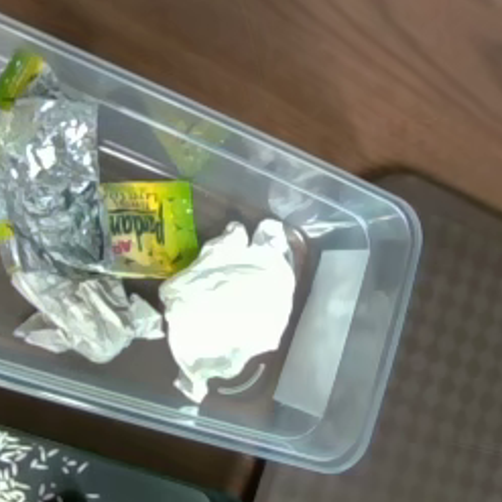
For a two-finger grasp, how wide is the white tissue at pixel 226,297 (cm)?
6.3
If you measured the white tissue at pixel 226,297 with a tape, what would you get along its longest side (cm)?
8.9
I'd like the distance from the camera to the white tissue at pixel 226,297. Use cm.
35.2
